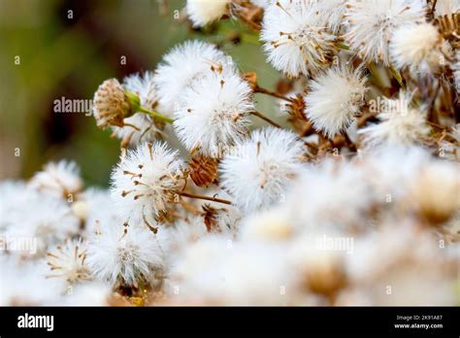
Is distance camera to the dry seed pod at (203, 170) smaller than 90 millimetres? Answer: No
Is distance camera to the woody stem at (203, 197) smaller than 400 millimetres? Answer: Yes
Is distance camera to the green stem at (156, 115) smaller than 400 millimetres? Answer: Yes
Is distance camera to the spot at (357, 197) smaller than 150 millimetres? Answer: No
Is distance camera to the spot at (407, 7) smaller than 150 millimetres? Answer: No
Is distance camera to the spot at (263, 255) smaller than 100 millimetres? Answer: No
